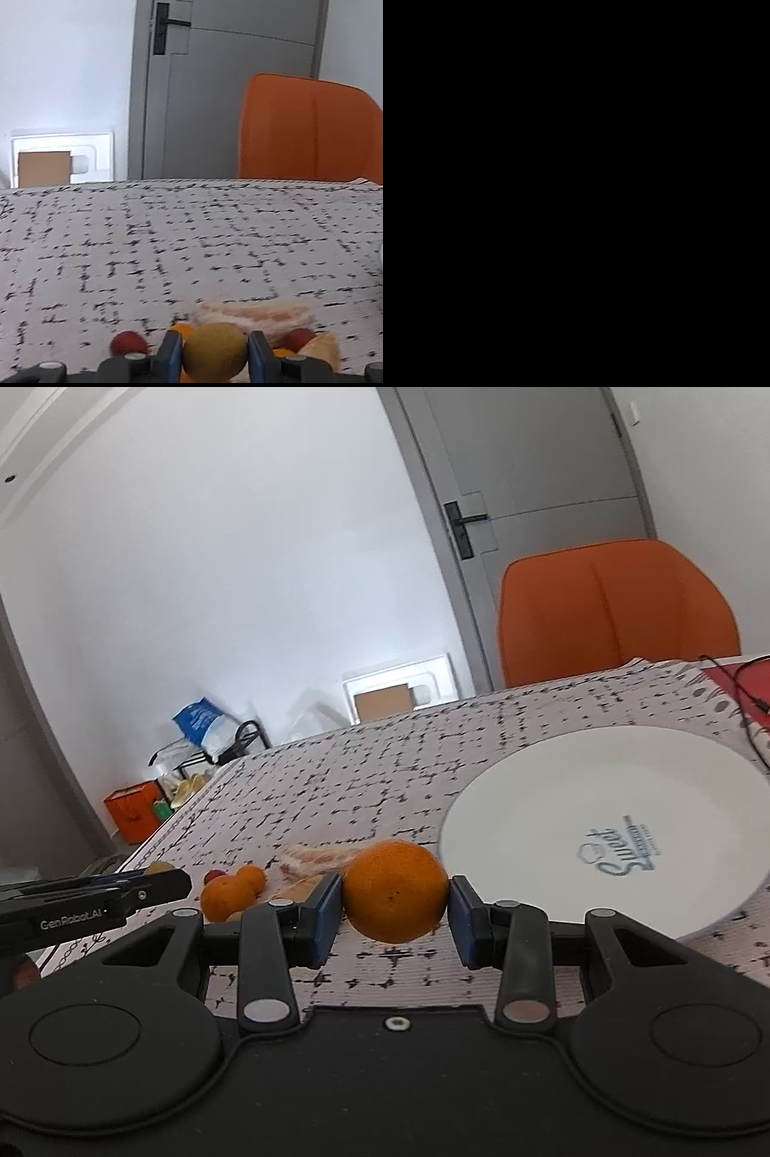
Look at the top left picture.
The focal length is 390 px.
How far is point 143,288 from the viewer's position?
11.60 inches

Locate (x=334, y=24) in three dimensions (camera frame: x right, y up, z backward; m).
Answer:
(0.648, 0.805, -1.616)

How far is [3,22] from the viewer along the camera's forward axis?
141.0cm

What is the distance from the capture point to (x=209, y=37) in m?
1.62

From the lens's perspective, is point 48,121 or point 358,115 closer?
point 358,115

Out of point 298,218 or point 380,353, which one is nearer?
point 380,353

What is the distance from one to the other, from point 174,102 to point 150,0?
0.48m

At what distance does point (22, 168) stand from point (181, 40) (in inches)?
34.51

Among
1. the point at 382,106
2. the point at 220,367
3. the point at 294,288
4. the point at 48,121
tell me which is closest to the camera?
the point at 220,367

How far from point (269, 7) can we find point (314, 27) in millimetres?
247

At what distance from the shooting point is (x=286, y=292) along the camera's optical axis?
0.31 m

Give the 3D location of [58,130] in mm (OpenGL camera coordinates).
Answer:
(-585, 281, -1635)

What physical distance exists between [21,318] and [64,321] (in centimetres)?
3.3

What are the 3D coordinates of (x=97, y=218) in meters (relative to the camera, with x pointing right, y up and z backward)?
(-0.102, -0.028, -0.414)

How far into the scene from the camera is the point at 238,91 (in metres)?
1.73

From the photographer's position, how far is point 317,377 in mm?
83

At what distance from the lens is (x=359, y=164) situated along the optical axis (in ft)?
2.91

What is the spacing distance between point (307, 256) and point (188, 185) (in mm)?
220

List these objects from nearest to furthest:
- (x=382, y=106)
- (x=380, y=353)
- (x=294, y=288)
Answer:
(x=380, y=353)
(x=294, y=288)
(x=382, y=106)

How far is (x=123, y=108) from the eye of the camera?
65.64 inches

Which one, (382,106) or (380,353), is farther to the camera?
(382,106)

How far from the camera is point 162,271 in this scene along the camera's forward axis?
1.055 feet

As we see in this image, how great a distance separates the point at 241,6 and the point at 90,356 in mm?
1682
